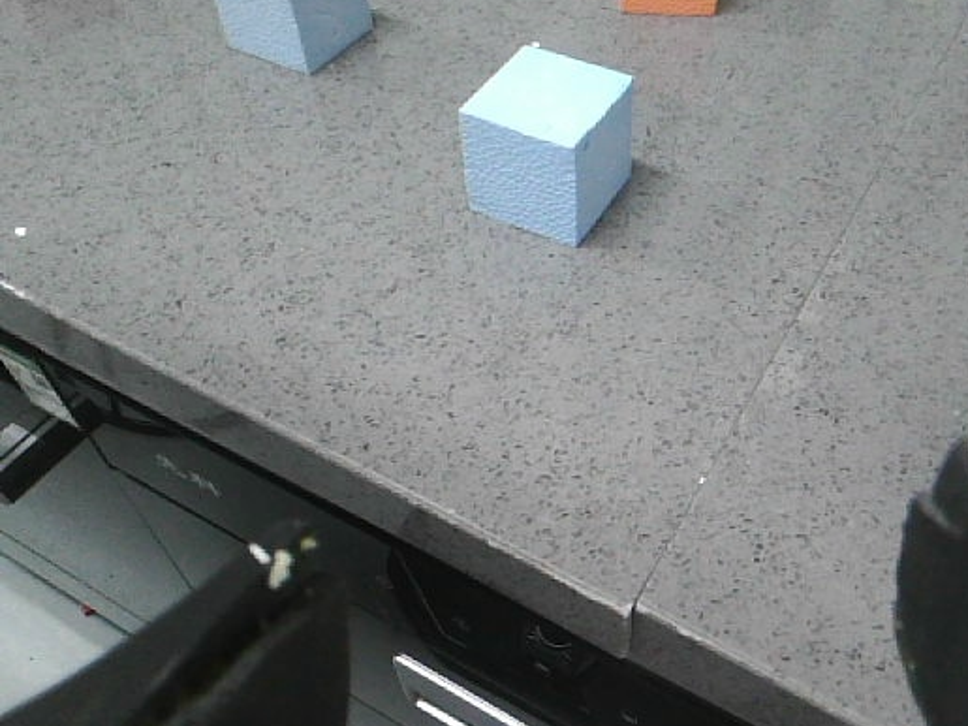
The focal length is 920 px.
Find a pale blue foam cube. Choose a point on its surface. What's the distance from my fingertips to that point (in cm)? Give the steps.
Where the fingertips would meet: pixel (619, 580), depth ~ 11.7 cm
Pale blue foam cube: pixel (546, 126), depth ~ 40.4 cm
Ahead = object depth - fingertip depth = 40.4 - 11.7 = 28.7 cm
Right of the fingertips ~ -2.5 cm
Down from the fingertips ~ -11.9 cm
Total distance = sqrt(ahead**2 + right**2 + down**2) = sqrt(28.7**2 + (-2.5)**2 + (-11.9)**2) = 31.2 cm
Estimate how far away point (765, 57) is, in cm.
55.2
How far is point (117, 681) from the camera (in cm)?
7.8
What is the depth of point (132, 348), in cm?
39.5
